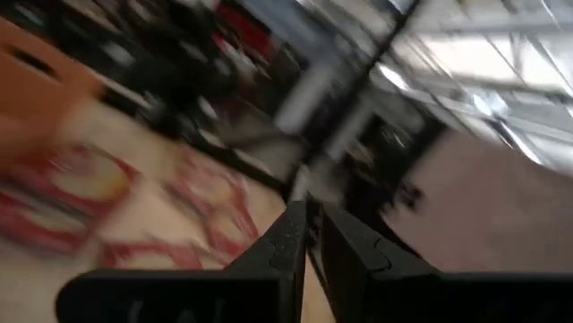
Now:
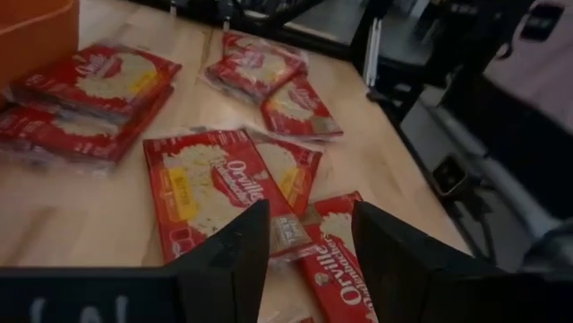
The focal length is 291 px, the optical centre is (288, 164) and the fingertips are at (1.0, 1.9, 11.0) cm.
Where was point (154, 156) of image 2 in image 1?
[111, 257]
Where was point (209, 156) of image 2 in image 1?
[157, 262]
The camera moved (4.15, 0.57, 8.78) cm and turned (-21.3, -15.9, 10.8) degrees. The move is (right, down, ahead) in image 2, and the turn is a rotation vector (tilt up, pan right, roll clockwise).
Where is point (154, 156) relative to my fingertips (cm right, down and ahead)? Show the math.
In image 1: (111, 257)
Lens distortion: small
Without the rotation = (111, 257) rotated by (21.3, 15.9, -10.8) degrees = (222, 161)
Parallax in x = 222 − 154 = 68 px
Pixels from centre = 222 − 288 = -66 px
Depth = (focal length × move right − pixels from centre × move ahead) / parallax = (291 × 4.15 − (-66) × 8.78) / 68 = (1207.65 − (-579.48)) / 68 = 1787.13 / 68 = 26.3 cm
Right of the camera = (x − centre x) × depth / focal length = (154 − 288) × 26.3 / 291 = -12.1 cm
Down from the camera = (y − centre y) × depth / focal length = (156 − 164) × 26.3 / 291 = -0.7 cm
From the fingertips = (right, down, depth) − fingertips = (-12.1, -0.7, 26.3) − (1.0, 1.9, 11.0) = (-13.1, -2.6, 15.3) cm
Between the fingers? no
